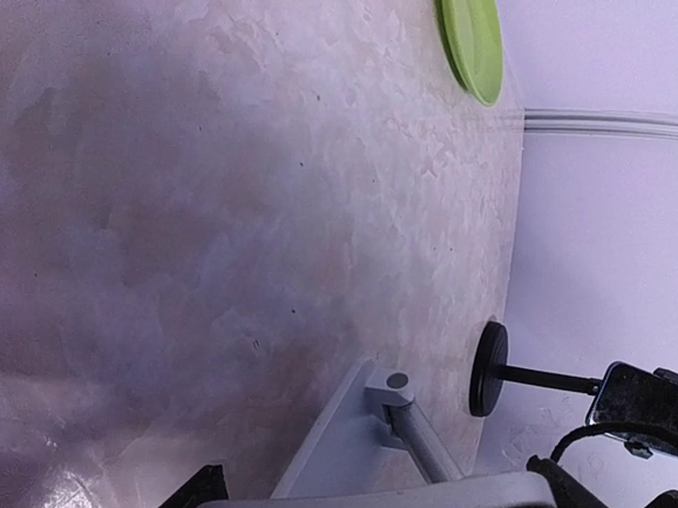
Tell me whether the black phone near (635, 395) is left or right of the green plate near (470, 20) in the image.
Answer: right
Measured from the green plate near (470, 20), is the black phone near (635, 395) up or down in the camera frame?
Answer: down
